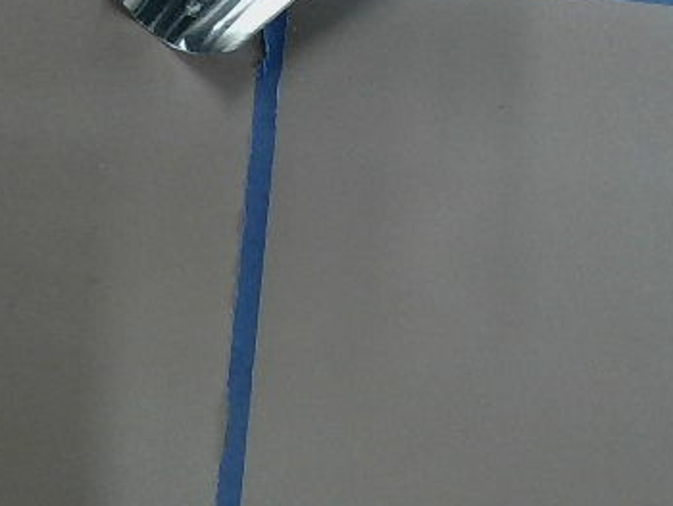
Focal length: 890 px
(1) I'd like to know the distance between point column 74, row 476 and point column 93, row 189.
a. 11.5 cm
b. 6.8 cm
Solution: a
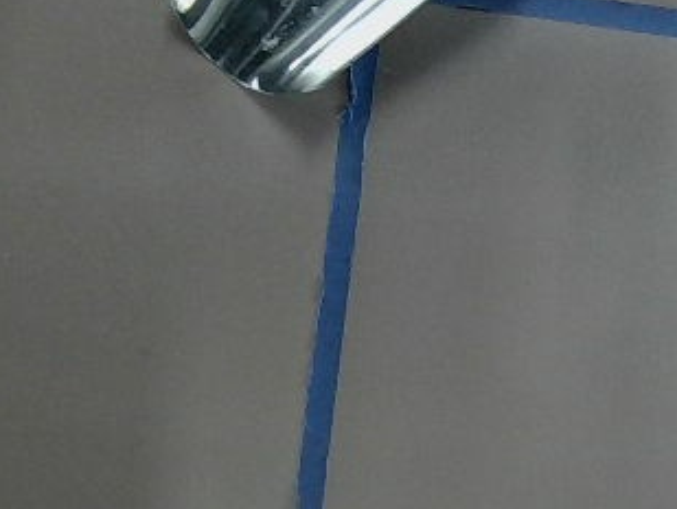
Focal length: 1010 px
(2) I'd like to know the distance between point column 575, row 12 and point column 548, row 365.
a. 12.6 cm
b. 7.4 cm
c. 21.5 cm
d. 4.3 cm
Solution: a
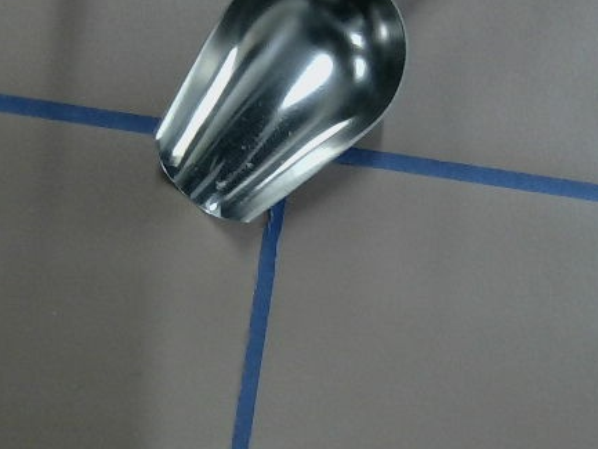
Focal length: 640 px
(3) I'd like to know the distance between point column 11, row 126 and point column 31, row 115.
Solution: 1.2 cm
